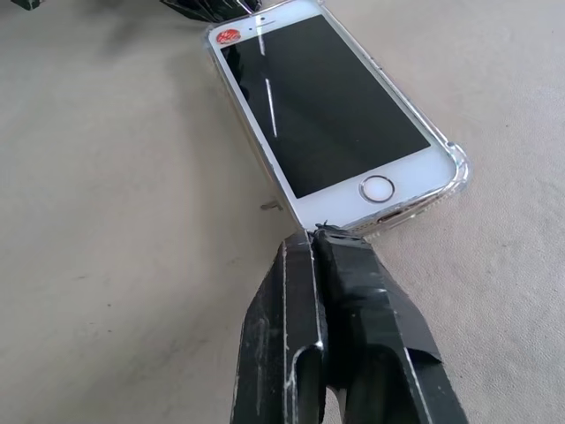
[INFO] viewer distance to the surface at <99, 262>: 124 mm
[INFO] the surface at <181, 173> depth estimate: 139 mm
[INFO] distance from camera to the surface at <468, 245>: 113 mm
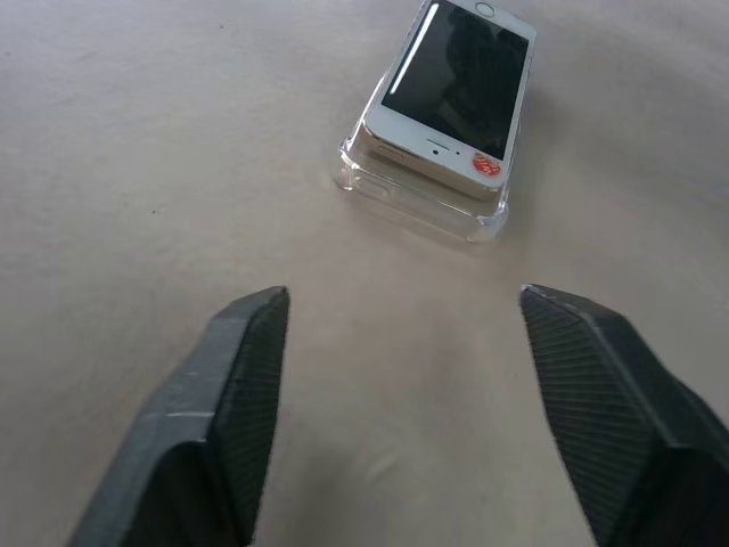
[INFO] viewer distance to the surface at <365, 463>: 104 mm
[INFO] the surface at <149, 370> depth estimate: 103 mm
[INFO] distance from camera to the surface at <63, 230>: 119 mm
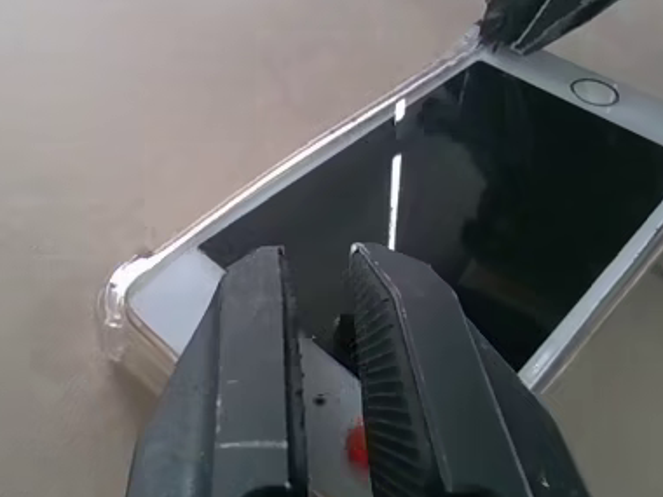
[INFO] viewer distance to the surface at <560, 306>: 123 mm
[INFO] the surface at <475, 377> depth estimate: 69 mm
[INFO] distance from camera to the surface at <112, 438>: 100 mm
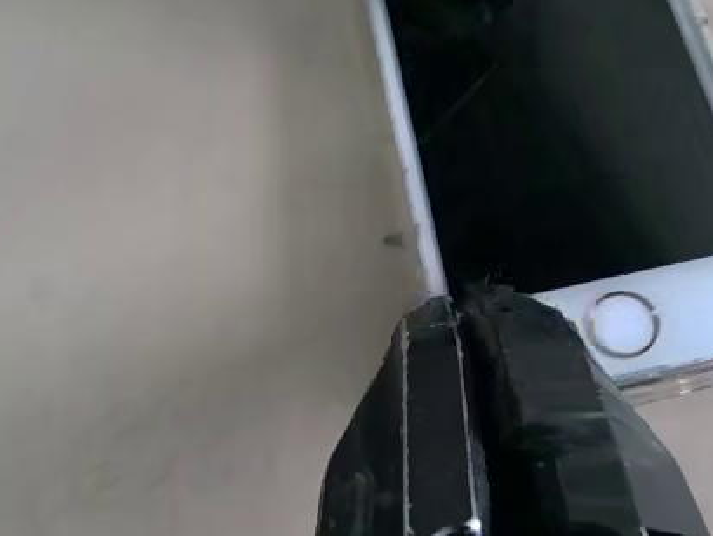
[INFO] viewer distance to the surface at <47, 482>: 117 mm
[INFO] the surface at <559, 390> depth estimate: 66 mm
[INFO] distance from camera to the surface at <240, 345>: 117 mm
